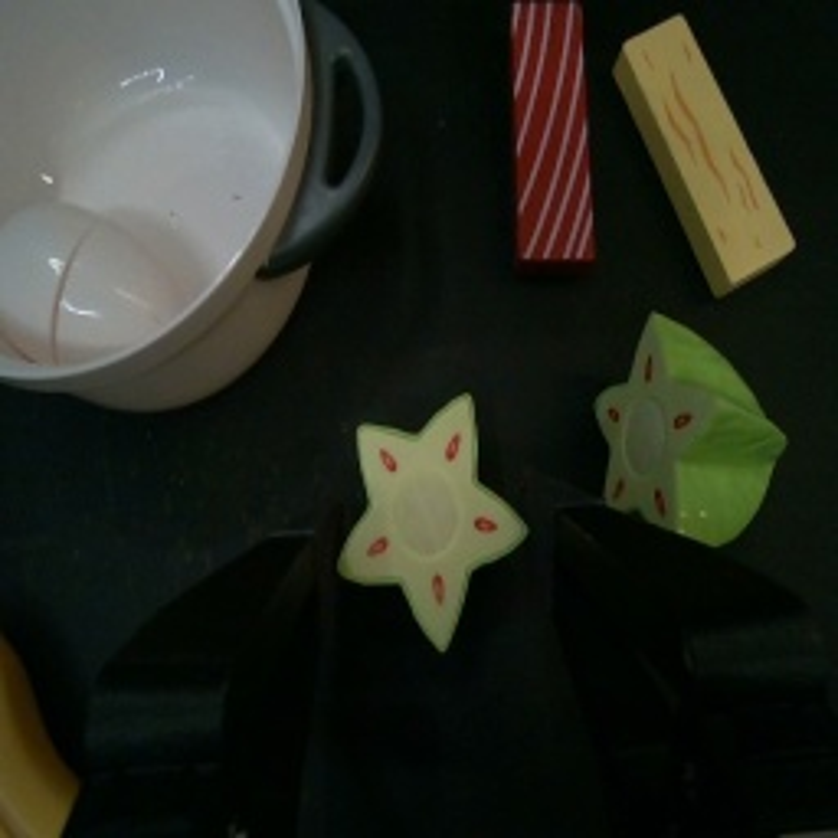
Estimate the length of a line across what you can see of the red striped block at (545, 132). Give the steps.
True size ≈ 2.6 cm
Edge pixels: (515, 134), (587, 131)
Apparent size = sqrt((587 - 515)^2 + (134 - 131)^2) = 72 px
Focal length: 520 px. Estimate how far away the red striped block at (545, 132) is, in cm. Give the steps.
Depth = focal length * true size / apparent size = 520 * 2.6 / 72 = 18.8 cm
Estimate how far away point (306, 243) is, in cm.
13.5
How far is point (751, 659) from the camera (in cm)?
7.1
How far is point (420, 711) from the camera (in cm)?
16.1
